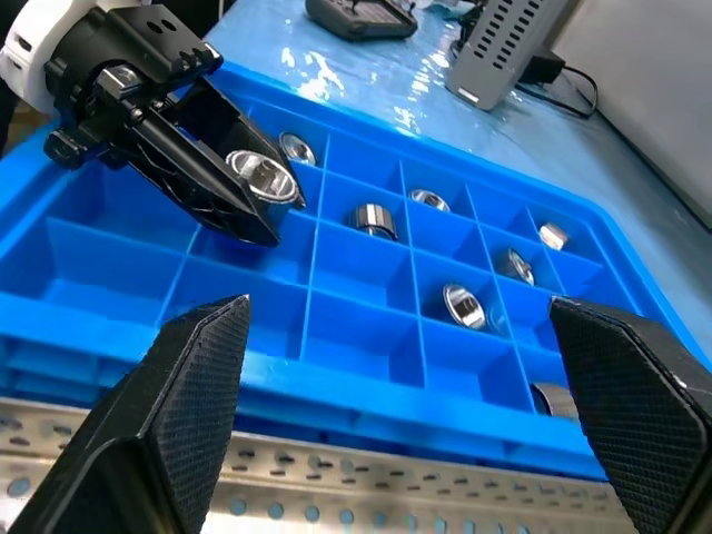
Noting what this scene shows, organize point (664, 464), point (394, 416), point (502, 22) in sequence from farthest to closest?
point (502, 22) > point (394, 416) > point (664, 464)

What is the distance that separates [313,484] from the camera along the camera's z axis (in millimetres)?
171

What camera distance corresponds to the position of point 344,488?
6.88 inches

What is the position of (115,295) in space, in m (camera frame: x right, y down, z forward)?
(-0.106, 0.013, 0.195)

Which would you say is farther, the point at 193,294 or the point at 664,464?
the point at 193,294

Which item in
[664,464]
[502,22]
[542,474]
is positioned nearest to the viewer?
[664,464]

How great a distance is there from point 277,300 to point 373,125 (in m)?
0.167

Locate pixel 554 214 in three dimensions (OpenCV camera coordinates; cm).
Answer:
(16.6, -4.3, 35.6)

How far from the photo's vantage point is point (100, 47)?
0.162 meters

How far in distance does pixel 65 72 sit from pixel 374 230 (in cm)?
16.3

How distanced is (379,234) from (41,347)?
17.7 centimetres

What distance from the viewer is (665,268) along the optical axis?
1.543 feet

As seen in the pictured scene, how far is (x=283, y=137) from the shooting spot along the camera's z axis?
0.294 m

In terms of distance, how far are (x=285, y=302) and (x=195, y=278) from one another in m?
0.041

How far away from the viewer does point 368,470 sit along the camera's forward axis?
16.4 centimetres

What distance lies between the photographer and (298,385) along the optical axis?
0.464ft

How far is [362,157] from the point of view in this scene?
0.325m

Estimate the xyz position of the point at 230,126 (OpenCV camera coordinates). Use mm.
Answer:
(-59, -69, 214)

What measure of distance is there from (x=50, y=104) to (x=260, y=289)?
0.114m

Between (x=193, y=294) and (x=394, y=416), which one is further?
(x=193, y=294)

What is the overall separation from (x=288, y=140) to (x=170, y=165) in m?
0.137

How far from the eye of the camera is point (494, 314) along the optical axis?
0.253 metres

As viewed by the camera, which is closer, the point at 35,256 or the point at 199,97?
the point at 35,256
